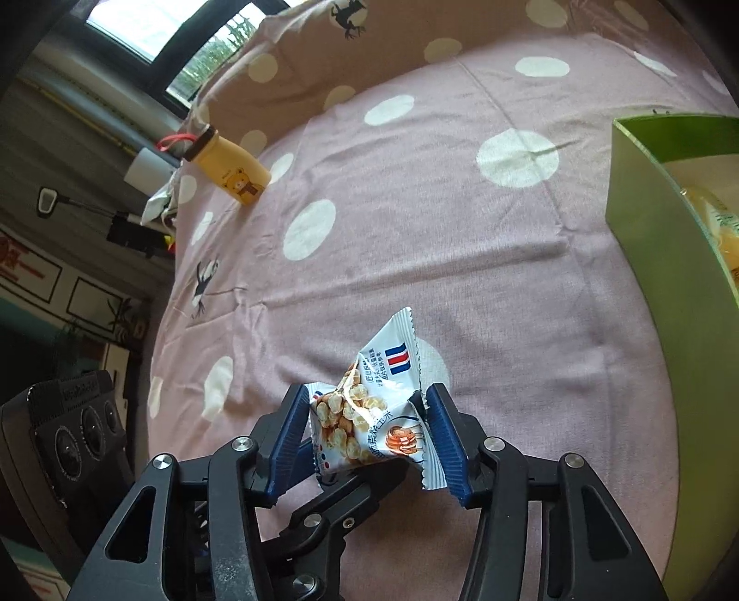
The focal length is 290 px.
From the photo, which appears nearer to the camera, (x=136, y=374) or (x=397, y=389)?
(x=397, y=389)

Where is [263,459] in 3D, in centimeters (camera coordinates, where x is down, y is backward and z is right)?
(3.6, -6.2, -2.6)

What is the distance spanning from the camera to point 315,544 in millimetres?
61

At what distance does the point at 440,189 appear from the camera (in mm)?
194

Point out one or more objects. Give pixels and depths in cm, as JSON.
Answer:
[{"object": "packet", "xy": [365, 411], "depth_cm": 8.6}]

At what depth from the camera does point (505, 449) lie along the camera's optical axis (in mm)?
60

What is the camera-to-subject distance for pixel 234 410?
0.22m

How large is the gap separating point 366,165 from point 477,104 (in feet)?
0.44

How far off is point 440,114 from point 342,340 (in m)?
0.24

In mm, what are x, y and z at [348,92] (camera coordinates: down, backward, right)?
(-383, -378, -33)

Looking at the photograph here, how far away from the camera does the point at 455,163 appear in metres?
0.20

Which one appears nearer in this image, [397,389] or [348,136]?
[397,389]

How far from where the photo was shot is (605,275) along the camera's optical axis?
11.1 cm

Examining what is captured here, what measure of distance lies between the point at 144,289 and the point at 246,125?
1954 mm

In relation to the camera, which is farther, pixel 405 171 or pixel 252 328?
pixel 252 328

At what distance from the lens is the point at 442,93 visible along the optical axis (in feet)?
0.79

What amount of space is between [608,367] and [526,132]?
18.6cm

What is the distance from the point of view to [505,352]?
5.17 inches
